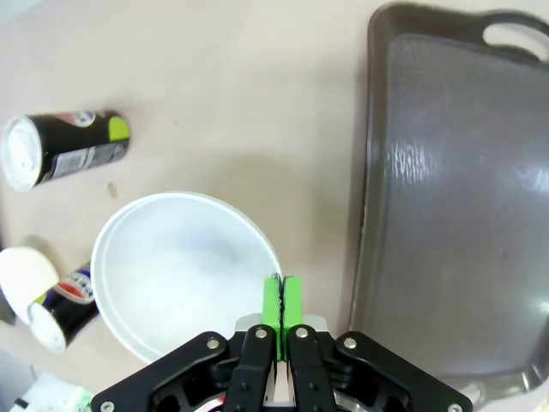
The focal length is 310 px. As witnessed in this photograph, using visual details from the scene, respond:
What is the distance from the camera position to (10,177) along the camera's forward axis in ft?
0.52

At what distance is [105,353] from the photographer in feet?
1.17

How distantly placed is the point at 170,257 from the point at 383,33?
0.700ft

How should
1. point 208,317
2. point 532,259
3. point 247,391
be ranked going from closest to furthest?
point 247,391
point 208,317
point 532,259

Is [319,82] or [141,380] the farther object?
[319,82]

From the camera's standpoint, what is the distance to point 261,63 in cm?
22.6

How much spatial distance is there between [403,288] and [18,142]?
32.8 cm

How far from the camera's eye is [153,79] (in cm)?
24.1

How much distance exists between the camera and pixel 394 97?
0.711ft

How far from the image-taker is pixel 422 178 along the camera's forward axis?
23.1 cm

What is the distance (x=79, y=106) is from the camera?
25.8 cm

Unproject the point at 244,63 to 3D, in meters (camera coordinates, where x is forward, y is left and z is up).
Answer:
(0.227, 0.027, 0.119)

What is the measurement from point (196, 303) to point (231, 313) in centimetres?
2.3

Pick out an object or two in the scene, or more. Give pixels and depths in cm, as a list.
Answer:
- bowl (181, 267): 18.4 cm

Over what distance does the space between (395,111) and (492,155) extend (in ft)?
0.31

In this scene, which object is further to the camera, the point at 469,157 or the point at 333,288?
the point at 333,288

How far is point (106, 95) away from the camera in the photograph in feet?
0.82

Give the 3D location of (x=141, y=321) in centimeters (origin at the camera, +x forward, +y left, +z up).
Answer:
(18.3, 9.0, -7.1)
